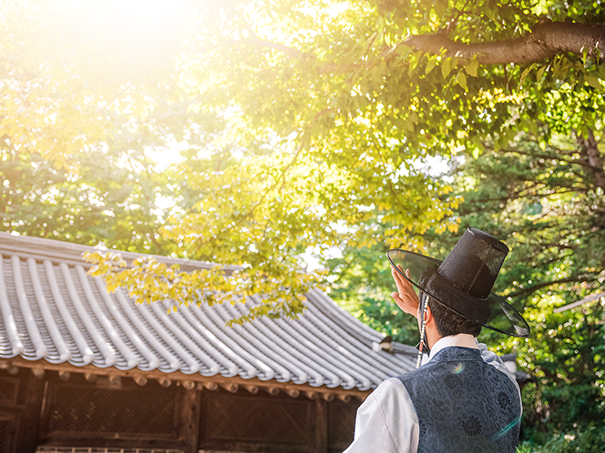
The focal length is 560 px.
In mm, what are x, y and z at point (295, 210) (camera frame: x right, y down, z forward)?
(-81, -194, 6887)

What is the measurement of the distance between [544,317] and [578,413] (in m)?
2.68

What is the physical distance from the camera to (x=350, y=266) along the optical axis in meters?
17.7

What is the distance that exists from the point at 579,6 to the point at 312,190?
3432mm

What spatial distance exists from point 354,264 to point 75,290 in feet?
34.7

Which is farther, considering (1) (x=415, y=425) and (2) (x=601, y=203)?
(2) (x=601, y=203)

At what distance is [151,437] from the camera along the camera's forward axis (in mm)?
6692

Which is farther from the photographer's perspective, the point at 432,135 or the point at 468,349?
the point at 432,135

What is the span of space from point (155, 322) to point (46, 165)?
910 centimetres

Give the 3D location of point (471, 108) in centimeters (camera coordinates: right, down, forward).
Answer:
(169, -118, 557)

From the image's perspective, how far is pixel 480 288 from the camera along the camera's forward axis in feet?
6.37

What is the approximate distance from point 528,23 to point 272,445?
5776mm

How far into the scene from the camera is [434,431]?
1.57 meters

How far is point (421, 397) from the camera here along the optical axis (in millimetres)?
1603

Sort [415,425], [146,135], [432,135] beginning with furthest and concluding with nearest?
[146,135], [432,135], [415,425]

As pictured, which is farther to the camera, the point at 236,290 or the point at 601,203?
the point at 601,203

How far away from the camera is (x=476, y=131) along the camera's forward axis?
18.9 ft

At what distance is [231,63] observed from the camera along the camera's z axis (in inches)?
244

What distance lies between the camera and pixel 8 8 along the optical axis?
238 inches

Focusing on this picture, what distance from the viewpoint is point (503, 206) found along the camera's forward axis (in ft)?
42.6

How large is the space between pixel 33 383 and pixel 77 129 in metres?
2.79

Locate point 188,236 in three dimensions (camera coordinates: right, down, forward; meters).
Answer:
(-1.31, 0.12, 6.51)

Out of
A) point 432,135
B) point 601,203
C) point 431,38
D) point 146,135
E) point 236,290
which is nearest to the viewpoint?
point 431,38
